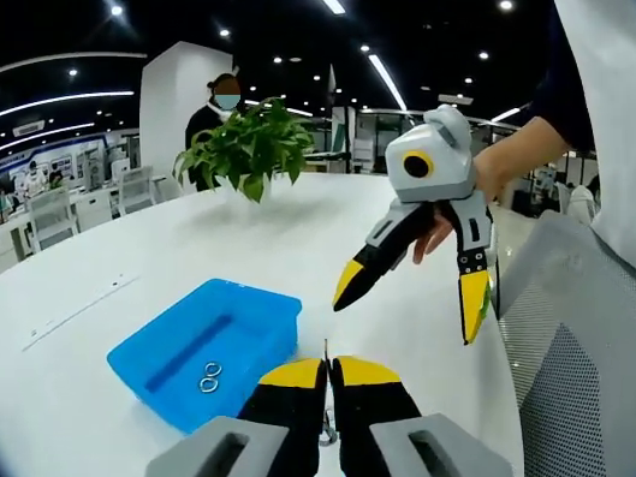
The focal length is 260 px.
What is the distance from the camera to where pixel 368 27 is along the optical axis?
2564 millimetres

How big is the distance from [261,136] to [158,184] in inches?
103.15

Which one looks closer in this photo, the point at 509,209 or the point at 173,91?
the point at 173,91

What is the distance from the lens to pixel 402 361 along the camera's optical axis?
0.741 feet

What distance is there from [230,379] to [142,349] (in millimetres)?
91

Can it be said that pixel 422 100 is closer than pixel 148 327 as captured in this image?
No

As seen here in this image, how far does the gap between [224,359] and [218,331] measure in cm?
5.0

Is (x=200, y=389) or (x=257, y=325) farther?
(x=257, y=325)

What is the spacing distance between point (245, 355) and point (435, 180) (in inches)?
9.72

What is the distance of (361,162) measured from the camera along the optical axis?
5637 mm

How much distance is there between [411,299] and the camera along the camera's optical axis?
33.0 cm

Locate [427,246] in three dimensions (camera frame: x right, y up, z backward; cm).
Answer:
(12.4, -0.9, -27.0)

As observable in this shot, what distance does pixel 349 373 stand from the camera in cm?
9.1

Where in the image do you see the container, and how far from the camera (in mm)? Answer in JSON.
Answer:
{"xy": [256, 303], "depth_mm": 264}

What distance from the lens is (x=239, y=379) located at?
15.4cm

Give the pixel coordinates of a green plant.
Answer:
(244, 153)

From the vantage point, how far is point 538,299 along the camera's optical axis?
9.31 inches

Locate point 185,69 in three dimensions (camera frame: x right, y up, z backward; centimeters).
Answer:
(-172.4, 218.6, -240.3)

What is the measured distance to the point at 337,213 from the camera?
30.03 inches
